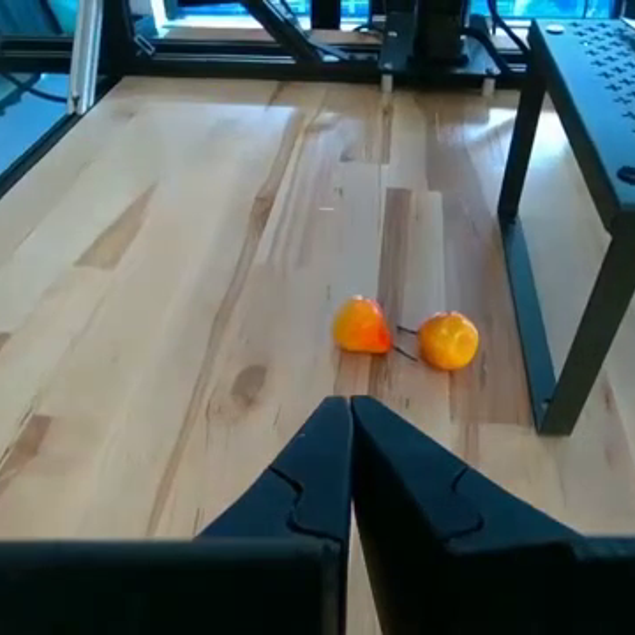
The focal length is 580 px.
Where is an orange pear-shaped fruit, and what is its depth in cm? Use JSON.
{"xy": [364, 336], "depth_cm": 32.1}
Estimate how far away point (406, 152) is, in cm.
51.3
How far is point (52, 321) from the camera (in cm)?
35.9
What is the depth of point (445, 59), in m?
0.613
